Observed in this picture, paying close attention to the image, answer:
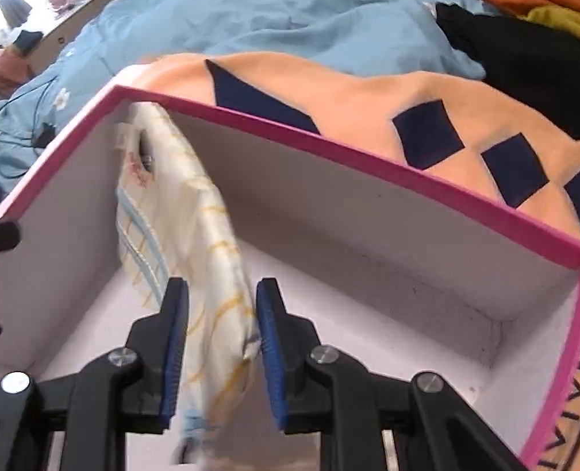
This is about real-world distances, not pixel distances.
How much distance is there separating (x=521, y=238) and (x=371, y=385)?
9.3 centimetres

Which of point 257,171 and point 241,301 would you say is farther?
point 257,171

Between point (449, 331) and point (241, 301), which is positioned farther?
point (449, 331)

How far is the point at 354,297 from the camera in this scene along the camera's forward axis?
0.219 m

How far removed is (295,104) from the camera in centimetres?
31.6

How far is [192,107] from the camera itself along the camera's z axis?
0.184 meters

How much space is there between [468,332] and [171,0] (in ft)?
2.850

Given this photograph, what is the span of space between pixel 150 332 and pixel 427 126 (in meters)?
0.264

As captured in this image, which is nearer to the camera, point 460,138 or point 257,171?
point 257,171

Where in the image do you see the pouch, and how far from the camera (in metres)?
[211,254], 0.122 metres

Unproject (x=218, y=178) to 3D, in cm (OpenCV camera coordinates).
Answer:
(-5.1, -4.1, 25.0)

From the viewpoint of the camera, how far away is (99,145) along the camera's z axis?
216 mm

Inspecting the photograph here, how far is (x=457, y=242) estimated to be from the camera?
0.487ft

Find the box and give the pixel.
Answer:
[349, 168]

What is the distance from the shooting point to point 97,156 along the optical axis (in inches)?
8.60

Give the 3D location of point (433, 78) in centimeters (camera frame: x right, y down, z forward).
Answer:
(14.2, -14.1, 29.1)

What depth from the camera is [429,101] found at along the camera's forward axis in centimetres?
28.0

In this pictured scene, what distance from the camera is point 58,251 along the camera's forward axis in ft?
0.719

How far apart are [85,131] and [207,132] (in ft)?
0.293
